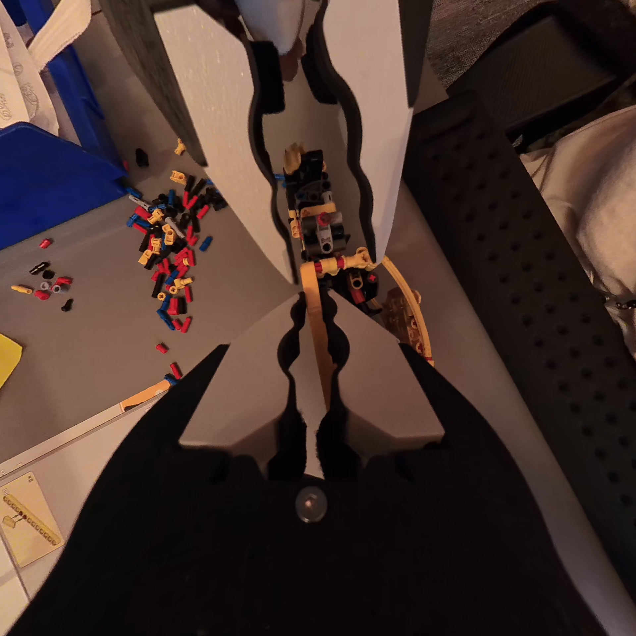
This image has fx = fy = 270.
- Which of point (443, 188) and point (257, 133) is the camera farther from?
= point (443, 188)
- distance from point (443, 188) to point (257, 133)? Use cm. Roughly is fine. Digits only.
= 20
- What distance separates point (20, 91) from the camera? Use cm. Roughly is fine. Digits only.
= 21
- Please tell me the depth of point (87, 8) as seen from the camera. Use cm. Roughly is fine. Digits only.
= 21
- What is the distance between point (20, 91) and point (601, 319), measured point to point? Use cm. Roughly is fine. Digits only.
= 51
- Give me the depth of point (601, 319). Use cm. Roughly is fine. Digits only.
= 24
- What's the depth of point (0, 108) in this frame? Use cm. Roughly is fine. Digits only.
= 20
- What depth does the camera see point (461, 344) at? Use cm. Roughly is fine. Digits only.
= 26
